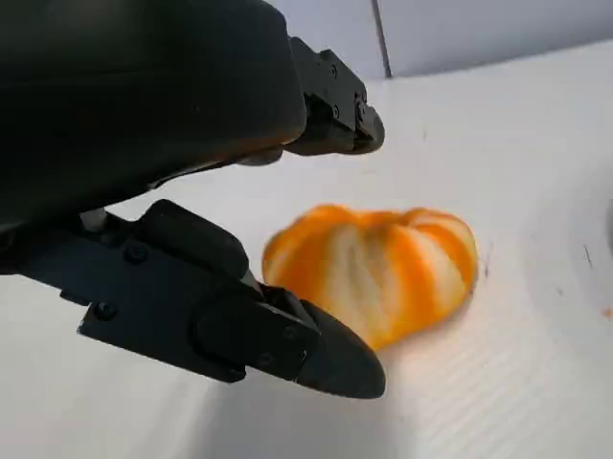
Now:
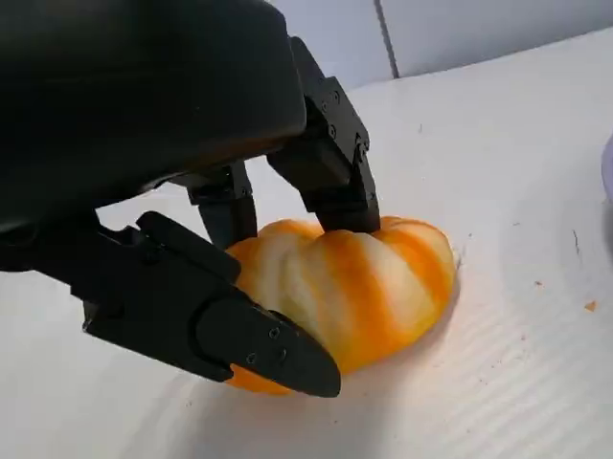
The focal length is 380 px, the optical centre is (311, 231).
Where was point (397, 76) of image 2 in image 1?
[389, 76]
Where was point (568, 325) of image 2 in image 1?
[590, 330]
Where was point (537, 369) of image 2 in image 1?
[570, 370]
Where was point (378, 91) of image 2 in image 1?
[373, 90]
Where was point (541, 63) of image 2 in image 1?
[530, 71]
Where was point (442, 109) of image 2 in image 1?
[442, 114]
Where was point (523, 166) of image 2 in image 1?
[528, 178]
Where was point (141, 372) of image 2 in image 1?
[189, 382]
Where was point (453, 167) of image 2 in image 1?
[463, 176]
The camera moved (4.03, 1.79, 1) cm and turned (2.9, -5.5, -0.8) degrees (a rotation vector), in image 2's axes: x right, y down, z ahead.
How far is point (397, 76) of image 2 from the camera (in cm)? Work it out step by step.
Match in image 1: (389, 76)
Lens distortion: small
Without the rotation = (389, 76) rotated by (-2.9, 5.5, 0.8) degrees = (428, 96)
Disparity in x = 428 - 397 = 31 px
Pixels from centre = 428 - 311 = 117 px
Depth = (focal length * move right - pixels from centre * move ahead) / disparity = (380 * 4.03 - 117 * 1) / 31 = (1531.4 - 117) / 31 = 1414.4 / 31 = 45.6 cm
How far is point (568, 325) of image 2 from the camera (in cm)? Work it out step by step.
Match in image 1: (590, 330)
Lens distortion: small
Without the rotation = (590, 330) rotated by (-2.9, 5.5, 0.8) degrees = (654, 364)
Disparity in x = 654 - 568 = 86 px
Pixels from centre = 654 - 311 = 343 px
Depth = (focal length * move right - pixels from centre * move ahead) / disparity = (380 * 4.03 - 343 * 1) / 86 = (1531.4 - 343) / 86 = 1188.4 / 86 = 13.8 cm
